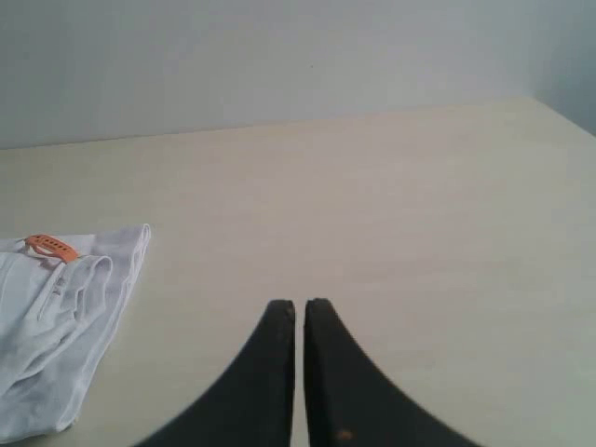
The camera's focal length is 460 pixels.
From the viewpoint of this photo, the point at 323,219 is 46 cm away.
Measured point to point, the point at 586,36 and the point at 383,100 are 29 cm apart.
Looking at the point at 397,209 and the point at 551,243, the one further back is the point at 397,209.
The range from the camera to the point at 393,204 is 48 cm.
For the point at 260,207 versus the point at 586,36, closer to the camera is the point at 260,207.
